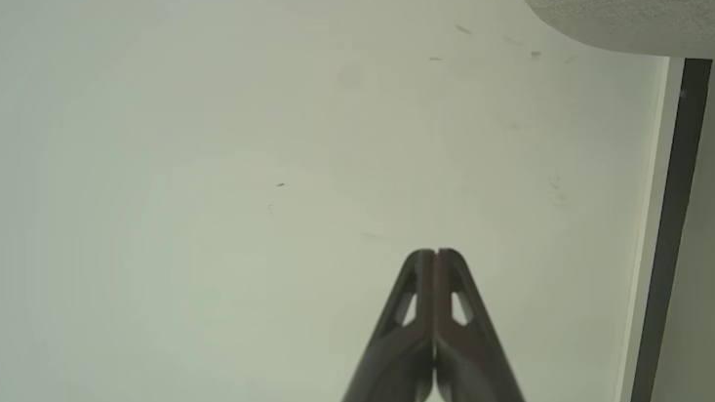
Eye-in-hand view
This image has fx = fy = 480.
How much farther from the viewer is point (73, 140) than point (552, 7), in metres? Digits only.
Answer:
0.262
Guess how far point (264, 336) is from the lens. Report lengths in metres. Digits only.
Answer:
0.730
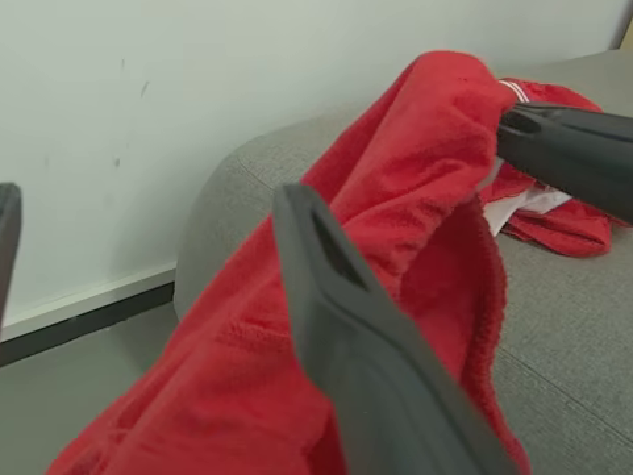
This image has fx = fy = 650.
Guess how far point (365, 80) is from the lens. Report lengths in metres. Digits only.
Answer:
0.978
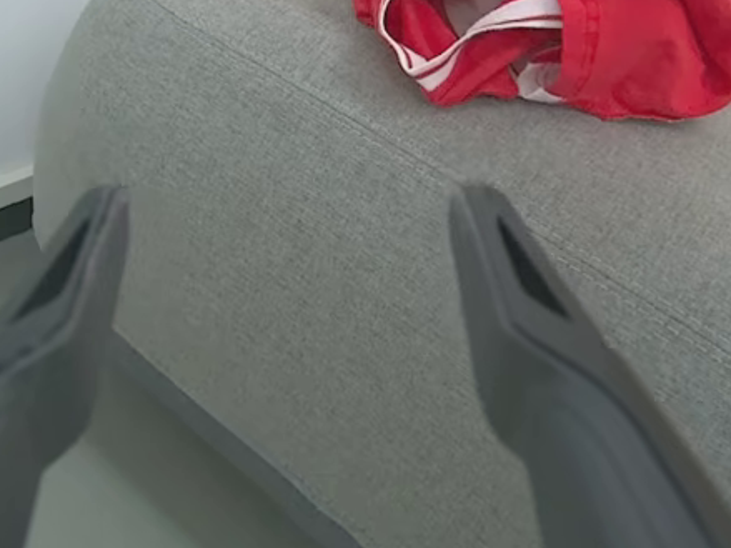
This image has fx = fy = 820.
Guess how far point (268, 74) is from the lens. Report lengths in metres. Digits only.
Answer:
0.415
